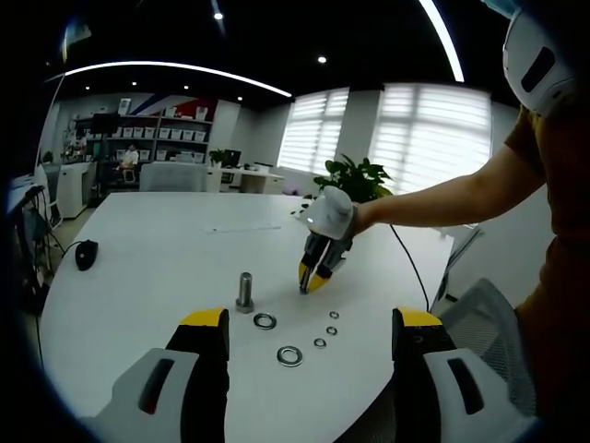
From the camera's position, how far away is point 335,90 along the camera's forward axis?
3.36m

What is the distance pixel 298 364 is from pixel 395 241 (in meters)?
0.85

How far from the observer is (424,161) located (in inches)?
86.79

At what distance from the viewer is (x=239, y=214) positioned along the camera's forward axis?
782 millimetres

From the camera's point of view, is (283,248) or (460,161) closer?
(283,248)

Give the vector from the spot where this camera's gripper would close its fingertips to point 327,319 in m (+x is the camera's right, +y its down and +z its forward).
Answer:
(0.036, 0.106, 0.197)

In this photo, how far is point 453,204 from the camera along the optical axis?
262 mm

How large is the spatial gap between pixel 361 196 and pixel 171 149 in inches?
199.94

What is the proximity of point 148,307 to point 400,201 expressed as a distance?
0.46m

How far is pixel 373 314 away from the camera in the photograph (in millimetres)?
345

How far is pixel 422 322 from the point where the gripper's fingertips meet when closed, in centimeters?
6.9

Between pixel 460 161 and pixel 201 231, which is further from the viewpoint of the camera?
pixel 460 161

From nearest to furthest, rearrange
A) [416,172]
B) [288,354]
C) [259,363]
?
[259,363], [288,354], [416,172]

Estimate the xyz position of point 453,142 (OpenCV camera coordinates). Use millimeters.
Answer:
(1946, -1097, 1849)

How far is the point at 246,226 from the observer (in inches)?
26.33

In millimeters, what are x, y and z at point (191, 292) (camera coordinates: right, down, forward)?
(-202, 117, 288)

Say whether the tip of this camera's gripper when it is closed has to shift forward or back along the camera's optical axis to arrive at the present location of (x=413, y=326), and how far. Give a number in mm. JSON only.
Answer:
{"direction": "back", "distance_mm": 37}

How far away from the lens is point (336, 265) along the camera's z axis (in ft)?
1.11

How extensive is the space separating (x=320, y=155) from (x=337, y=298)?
368.8cm

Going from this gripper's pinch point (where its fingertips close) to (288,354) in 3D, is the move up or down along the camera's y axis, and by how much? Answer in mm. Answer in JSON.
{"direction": "down", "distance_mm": 118}

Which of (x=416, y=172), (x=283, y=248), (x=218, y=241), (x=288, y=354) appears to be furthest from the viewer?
(x=416, y=172)

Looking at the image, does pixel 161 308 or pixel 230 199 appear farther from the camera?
pixel 230 199

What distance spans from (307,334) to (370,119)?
3.31m

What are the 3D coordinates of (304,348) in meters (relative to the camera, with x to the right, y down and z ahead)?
(-0.001, 0.176, 0.242)

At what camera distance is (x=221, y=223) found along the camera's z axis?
0.63 metres

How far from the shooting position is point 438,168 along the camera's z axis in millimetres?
2069

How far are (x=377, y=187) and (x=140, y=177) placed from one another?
51.85 inches
